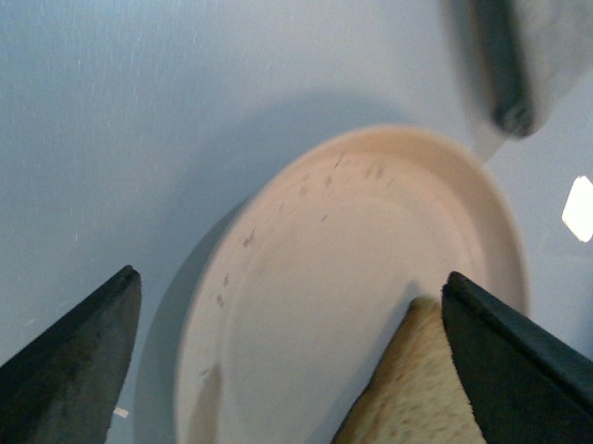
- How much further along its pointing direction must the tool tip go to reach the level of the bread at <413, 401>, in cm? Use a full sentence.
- Along the tool axis, the bread at <413, 401> sits beyond the tool tip by 5.3 cm.
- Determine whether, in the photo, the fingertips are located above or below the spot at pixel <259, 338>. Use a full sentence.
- In the photo, the fingertips are above the spot at pixel <259, 338>.
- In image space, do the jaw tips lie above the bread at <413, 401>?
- Yes.
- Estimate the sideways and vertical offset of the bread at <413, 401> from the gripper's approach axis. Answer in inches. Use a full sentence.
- Aligning the claw with the bread at <413, 401> in the gripper's frame takes 2.9 in right and 4.9 in down.
